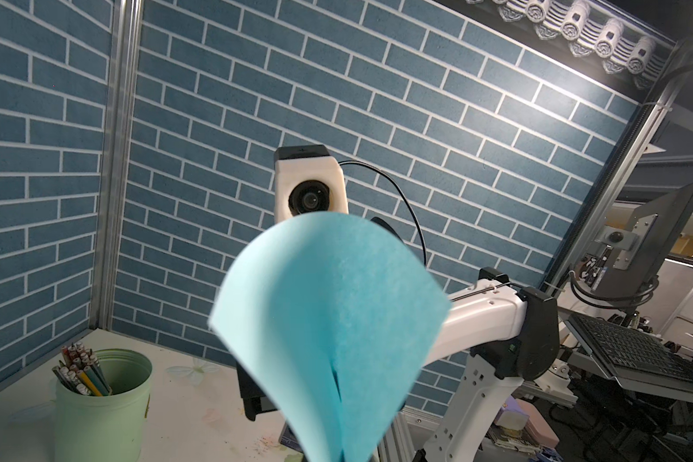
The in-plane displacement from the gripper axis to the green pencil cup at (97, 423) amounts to 12 in to the left and 10 in down.
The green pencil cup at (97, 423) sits 17 in from the gripper's fingertips.
